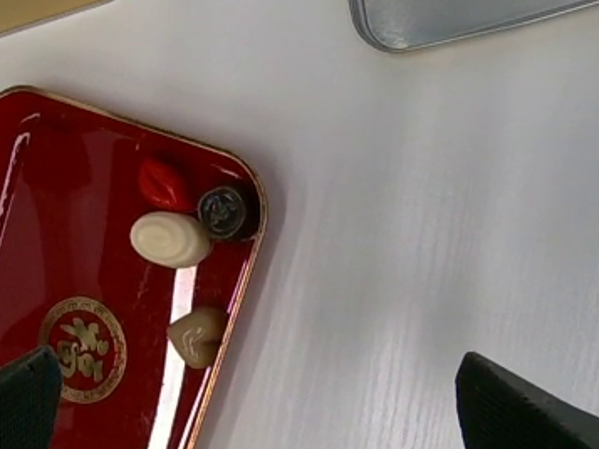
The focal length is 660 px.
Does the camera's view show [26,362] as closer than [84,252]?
Yes

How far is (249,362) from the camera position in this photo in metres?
0.303

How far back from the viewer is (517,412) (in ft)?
0.370

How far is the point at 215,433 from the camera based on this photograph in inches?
12.05

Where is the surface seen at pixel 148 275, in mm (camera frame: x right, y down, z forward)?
(-74, 25, 318)

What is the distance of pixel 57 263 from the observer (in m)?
0.334

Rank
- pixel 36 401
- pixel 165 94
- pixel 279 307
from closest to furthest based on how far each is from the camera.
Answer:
pixel 36 401
pixel 279 307
pixel 165 94

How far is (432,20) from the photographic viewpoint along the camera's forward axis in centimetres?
28.5

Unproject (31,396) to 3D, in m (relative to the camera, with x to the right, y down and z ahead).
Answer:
(-0.054, 0.034, 0.126)

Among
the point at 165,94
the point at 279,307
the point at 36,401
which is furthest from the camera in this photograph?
the point at 165,94

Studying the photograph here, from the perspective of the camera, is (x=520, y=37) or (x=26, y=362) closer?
(x=26, y=362)

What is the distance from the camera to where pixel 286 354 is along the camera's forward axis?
0.977ft

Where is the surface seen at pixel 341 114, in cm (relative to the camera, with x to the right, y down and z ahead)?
(1.8, -4.8, 29.6)

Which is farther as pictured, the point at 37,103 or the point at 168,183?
the point at 37,103

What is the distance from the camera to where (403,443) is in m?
0.281

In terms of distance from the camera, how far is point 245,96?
30.9cm

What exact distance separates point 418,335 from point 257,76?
0.452 ft

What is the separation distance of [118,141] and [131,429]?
14.4 centimetres

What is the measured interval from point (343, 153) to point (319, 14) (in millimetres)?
63

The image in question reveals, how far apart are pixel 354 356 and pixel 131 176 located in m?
0.139

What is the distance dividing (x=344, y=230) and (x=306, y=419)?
8.8cm

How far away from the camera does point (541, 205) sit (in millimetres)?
270

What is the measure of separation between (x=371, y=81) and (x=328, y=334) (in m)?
0.112
